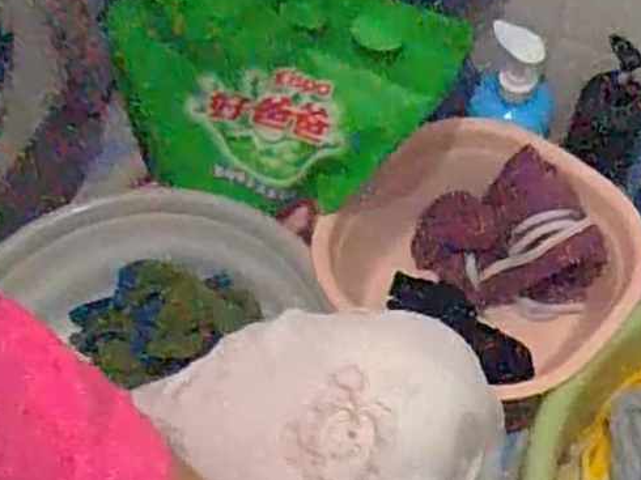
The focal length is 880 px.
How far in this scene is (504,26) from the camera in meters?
0.796

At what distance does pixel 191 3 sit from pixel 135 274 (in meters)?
0.275

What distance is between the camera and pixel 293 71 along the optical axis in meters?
0.735

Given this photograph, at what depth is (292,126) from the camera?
29.80 inches

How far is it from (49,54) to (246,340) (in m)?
0.435

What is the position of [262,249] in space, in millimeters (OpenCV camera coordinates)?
(-52, 9, 802)

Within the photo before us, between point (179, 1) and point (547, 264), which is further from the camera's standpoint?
point (547, 264)

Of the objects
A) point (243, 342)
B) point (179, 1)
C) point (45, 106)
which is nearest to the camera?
point (243, 342)

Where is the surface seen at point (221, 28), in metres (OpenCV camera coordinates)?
(-0.076, -0.166, 0.713)

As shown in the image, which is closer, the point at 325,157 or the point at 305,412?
the point at 305,412

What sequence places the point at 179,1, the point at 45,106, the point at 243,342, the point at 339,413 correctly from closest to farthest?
1. the point at 339,413
2. the point at 243,342
3. the point at 179,1
4. the point at 45,106

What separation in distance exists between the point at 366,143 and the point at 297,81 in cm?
8.4

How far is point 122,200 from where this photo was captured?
2.649 ft

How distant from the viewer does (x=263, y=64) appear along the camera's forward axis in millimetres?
735

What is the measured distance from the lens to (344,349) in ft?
1.298

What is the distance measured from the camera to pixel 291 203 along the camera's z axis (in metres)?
0.796

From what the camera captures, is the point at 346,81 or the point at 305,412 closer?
the point at 305,412

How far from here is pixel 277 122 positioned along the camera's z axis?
2.489ft

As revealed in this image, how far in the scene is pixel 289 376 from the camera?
0.399 meters

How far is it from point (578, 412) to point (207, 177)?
0.384 meters

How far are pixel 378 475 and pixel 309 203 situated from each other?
43.7 cm

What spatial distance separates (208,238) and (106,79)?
16.0 centimetres

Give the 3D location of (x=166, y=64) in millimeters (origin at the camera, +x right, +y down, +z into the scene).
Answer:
(-126, -145, 756)
